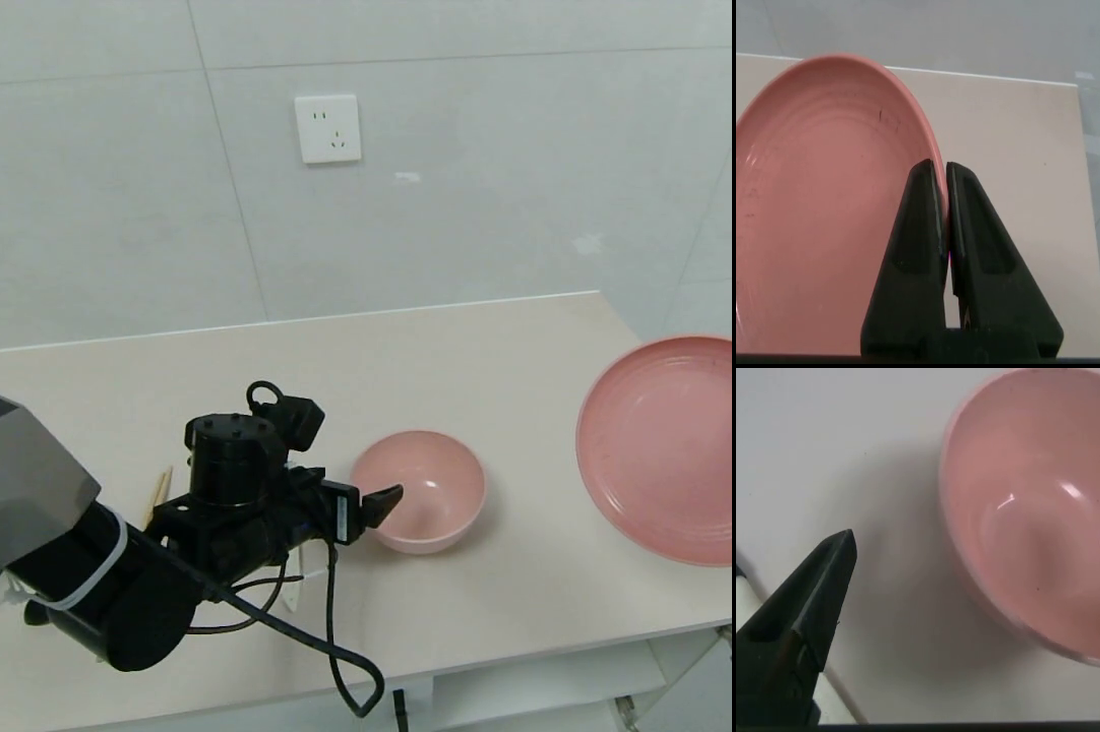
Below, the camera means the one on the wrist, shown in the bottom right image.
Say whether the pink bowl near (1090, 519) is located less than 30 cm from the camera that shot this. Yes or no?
Yes.
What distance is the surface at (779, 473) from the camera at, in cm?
21.0 cm.
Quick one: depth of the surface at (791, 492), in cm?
20.7 cm.
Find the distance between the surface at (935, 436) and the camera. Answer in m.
0.240 m.
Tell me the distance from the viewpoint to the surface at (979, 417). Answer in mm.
172 mm.
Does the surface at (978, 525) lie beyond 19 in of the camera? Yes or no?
No.
